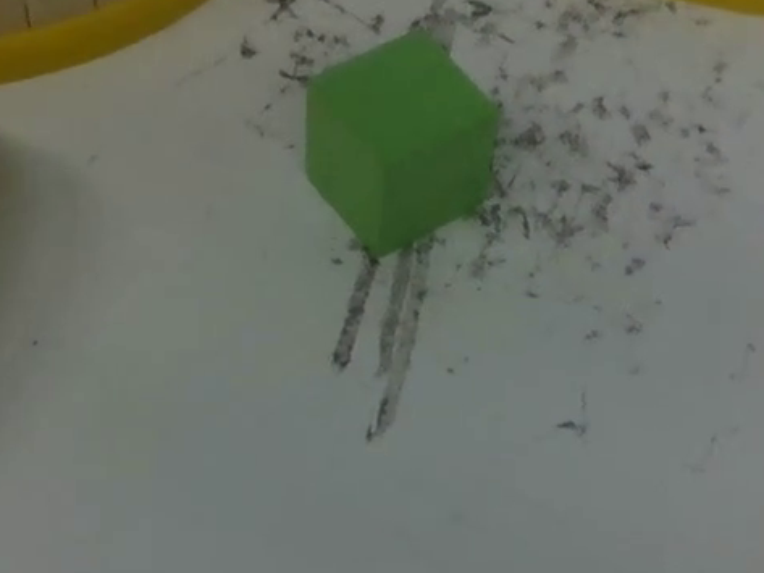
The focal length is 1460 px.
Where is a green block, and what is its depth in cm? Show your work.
Pixel: (402, 120)
Edges: (314, 184), (487, 98)
Size in pixels = sqrt((487 - 314)**2 + (184 - 98)**2) = 193 px
Physical size ~ 4.9 cm
Depth = focal length * physical size / size in pixels = 1460 * 4.9 / 193 = 37.1 cm
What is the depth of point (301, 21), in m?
0.41
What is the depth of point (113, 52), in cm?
40.0
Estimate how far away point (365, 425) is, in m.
0.34
